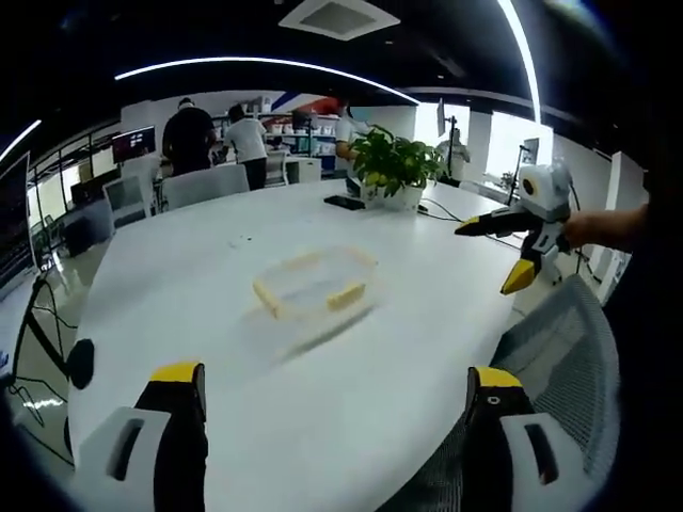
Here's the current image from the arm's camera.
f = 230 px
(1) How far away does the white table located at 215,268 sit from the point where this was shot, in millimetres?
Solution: 436 mm from the camera.
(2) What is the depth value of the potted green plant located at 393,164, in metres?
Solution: 0.751 m from the camera.
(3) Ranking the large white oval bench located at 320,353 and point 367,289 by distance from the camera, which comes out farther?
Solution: I'd go with point 367,289.
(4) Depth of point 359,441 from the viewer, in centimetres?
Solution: The depth is 17.9 cm.
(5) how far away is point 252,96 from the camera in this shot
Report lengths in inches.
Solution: 172.9 in from the camera.
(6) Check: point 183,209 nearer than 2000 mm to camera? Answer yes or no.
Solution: Yes.
